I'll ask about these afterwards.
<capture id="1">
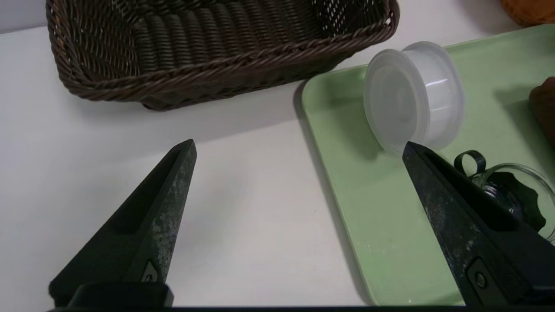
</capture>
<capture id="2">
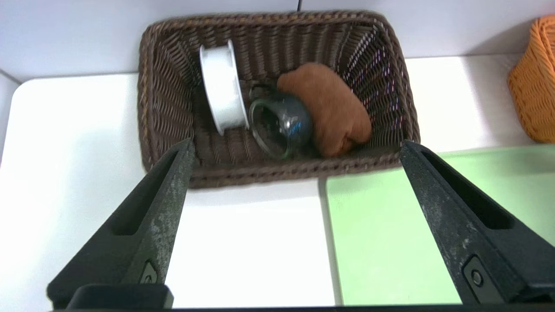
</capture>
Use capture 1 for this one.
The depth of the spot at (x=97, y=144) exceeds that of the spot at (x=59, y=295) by 25.1 cm.
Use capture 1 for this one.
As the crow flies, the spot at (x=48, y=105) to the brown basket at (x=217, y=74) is 24.1 cm.
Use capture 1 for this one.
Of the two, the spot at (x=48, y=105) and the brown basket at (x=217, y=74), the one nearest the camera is the brown basket at (x=217, y=74).
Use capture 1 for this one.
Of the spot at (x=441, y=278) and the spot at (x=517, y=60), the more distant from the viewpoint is the spot at (x=517, y=60).
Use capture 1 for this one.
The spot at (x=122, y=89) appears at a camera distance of 21.7 cm.
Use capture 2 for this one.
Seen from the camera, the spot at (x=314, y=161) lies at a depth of 29.6 cm.
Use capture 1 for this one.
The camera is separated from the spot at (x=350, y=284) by 26.8 cm.
